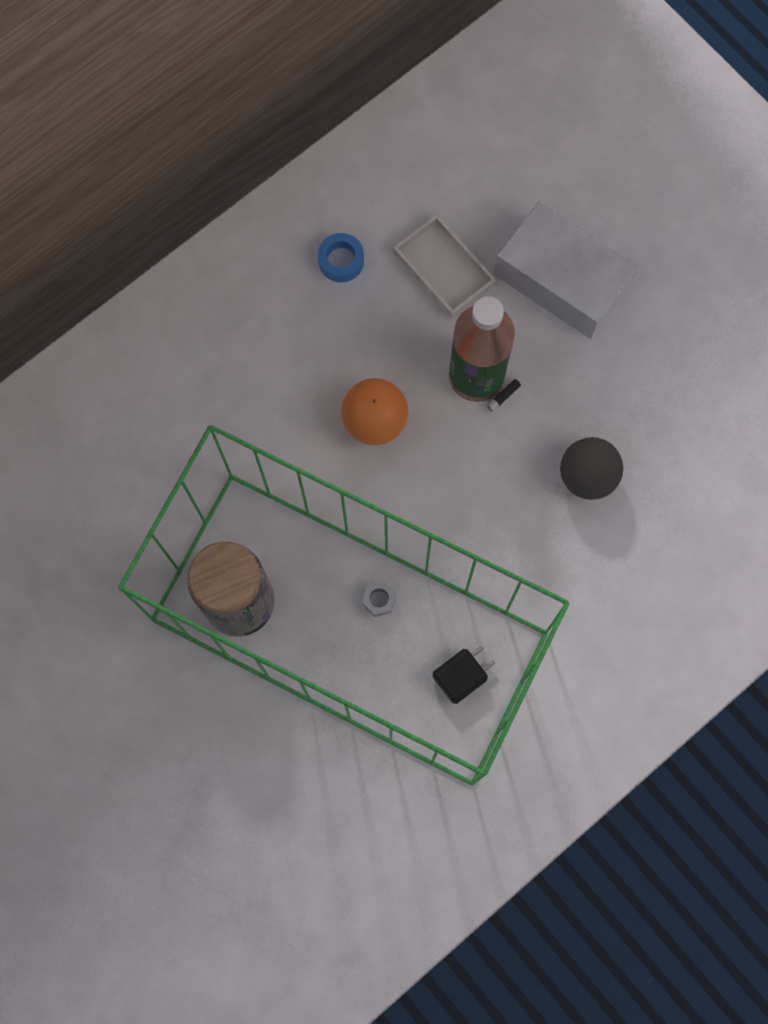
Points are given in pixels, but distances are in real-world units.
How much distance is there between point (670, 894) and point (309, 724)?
90.8 centimetres

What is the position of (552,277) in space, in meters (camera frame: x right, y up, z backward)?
(0.183, 0.255, -1.516)

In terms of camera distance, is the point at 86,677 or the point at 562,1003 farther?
the point at 562,1003

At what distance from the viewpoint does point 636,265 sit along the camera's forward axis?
1.519 m

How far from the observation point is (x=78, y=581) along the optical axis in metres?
1.492

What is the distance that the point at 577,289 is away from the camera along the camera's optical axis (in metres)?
1.513

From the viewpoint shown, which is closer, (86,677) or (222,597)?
(222,597)

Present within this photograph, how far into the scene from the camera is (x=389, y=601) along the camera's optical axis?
1468mm

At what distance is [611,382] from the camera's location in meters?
1.542

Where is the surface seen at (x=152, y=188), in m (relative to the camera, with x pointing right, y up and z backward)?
(-0.288, 0.402, -1.734)

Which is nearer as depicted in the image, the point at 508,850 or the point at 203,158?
the point at 508,850

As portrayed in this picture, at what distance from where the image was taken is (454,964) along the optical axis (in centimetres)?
209.2

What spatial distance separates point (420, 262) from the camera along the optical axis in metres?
1.574

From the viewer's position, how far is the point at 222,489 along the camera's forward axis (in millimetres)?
1510

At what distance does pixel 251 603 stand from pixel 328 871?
29.3 cm

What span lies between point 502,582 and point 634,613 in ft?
0.470

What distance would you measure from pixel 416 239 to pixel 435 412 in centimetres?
20.5
